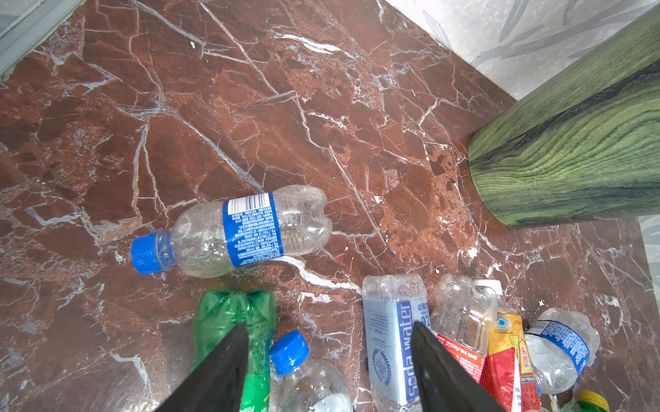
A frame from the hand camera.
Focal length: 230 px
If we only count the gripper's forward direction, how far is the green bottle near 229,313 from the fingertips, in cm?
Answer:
5.7 centimetres.
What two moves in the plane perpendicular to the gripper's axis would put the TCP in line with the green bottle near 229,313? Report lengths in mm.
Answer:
Left by 71 millimetres, then down by 54 millimetres.
